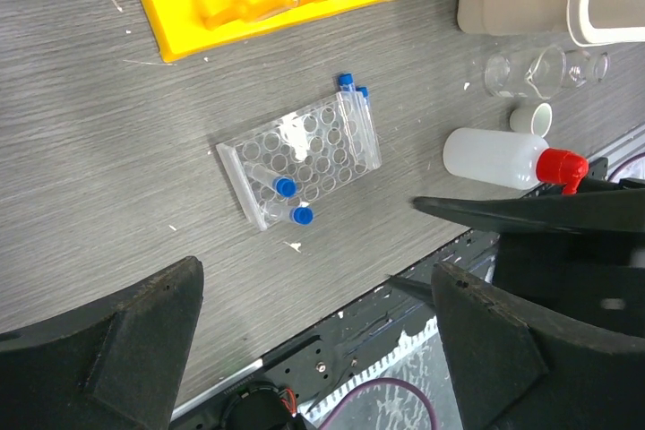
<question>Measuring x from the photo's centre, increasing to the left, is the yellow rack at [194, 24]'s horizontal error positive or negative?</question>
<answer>positive</answer>
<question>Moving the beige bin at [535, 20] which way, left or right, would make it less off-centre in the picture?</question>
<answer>left</answer>
